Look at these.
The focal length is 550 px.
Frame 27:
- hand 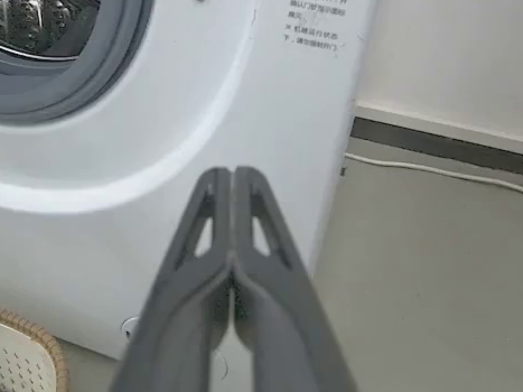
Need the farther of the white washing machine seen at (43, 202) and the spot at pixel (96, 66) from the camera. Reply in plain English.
In this photo, of the white washing machine seen at (43, 202) and the spot at pixel (96, 66), the more distant one is the white washing machine seen at (43, 202).
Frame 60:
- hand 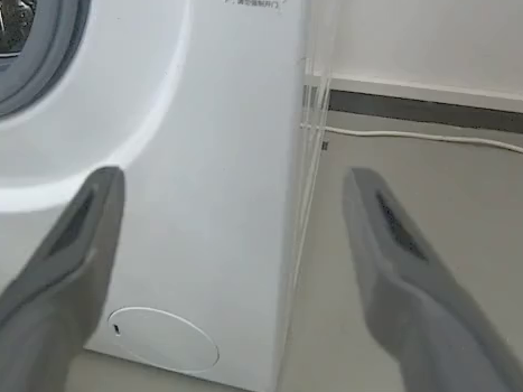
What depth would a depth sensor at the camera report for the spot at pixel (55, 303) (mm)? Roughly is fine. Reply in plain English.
From the lens, the spot at pixel (55, 303) is about 77 millimetres away.
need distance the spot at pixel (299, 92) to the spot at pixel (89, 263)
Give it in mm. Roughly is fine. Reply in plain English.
The real-world distance between the spot at pixel (299, 92) and the spot at pixel (89, 263) is approximately 245 millimetres.
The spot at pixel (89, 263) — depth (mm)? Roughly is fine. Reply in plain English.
From the viewpoint of this photo, the spot at pixel (89, 263) is 84 millimetres away.
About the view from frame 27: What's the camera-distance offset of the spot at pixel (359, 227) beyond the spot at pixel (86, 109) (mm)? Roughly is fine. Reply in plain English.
The offset in depth of the spot at pixel (359, 227) relative to the spot at pixel (86, 109) is 424 millimetres.
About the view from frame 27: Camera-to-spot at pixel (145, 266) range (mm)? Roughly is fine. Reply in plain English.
The spot at pixel (145, 266) has a depth from the camera of 470 millimetres.
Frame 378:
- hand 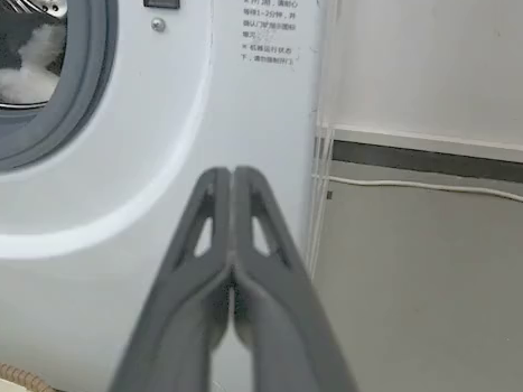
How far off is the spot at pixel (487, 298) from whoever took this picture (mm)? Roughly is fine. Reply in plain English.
The camera depth at the spot at pixel (487, 298) is 762 millimetres.
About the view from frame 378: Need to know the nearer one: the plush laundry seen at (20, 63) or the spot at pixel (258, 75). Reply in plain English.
In the comparison between the plush laundry seen at (20, 63) and the spot at pixel (258, 75), the closer to the camera is the spot at pixel (258, 75).
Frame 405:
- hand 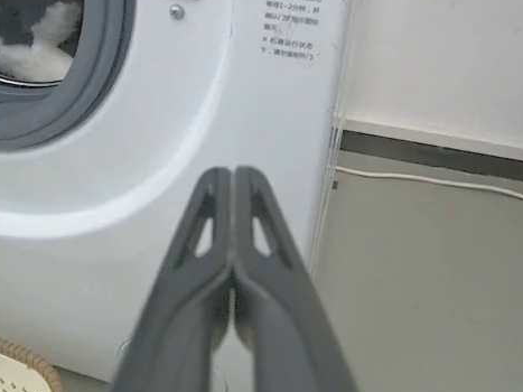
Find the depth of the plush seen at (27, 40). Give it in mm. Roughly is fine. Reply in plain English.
From the lens, the plush seen at (27, 40) is about 530 millimetres away.
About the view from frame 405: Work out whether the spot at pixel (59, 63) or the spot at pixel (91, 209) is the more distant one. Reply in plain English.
Of the pair the spot at pixel (59, 63) and the spot at pixel (91, 209), the one farther out is the spot at pixel (59, 63).
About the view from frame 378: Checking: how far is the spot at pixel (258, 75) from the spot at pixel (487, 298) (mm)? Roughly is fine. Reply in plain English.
The distance from the spot at pixel (258, 75) to the spot at pixel (487, 298) is 576 millimetres.
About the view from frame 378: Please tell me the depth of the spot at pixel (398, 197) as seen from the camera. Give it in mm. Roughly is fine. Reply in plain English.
From the lens, the spot at pixel (398, 197) is about 914 millimetres away.
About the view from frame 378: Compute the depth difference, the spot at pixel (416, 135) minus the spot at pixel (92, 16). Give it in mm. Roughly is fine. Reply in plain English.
The depth of the spot at pixel (416, 135) exceeds that of the spot at pixel (92, 16) by 594 millimetres.
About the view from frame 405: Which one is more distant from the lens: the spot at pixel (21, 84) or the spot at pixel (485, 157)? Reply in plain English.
Between the spot at pixel (21, 84) and the spot at pixel (485, 157), the more distant from the lens is the spot at pixel (485, 157).
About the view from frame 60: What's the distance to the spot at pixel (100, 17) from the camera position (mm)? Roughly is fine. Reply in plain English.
The z-distance from the camera to the spot at pixel (100, 17) is 326 millimetres.
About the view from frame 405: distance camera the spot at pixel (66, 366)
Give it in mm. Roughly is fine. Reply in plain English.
From the lens, the spot at pixel (66, 366) is about 598 millimetres away.
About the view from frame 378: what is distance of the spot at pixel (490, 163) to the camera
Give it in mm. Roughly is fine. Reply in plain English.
The camera's distance to the spot at pixel (490, 163) comes out to 917 millimetres.
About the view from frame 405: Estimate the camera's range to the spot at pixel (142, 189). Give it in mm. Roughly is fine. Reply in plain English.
The distance between the lens and the spot at pixel (142, 189) is 412 millimetres.
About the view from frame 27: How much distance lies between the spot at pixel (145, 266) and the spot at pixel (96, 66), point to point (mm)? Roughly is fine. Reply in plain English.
The segment joining the spot at pixel (145, 266) and the spot at pixel (96, 66) has a length of 183 millimetres.
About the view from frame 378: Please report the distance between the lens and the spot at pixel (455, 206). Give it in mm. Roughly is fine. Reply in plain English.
The camera depth at the spot at pixel (455, 206) is 897 millimetres.
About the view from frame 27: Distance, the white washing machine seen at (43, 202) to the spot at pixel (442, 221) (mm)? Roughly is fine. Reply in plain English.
The spot at pixel (442, 221) lies at a distance from the white washing machine seen at (43, 202) of about 595 millimetres.
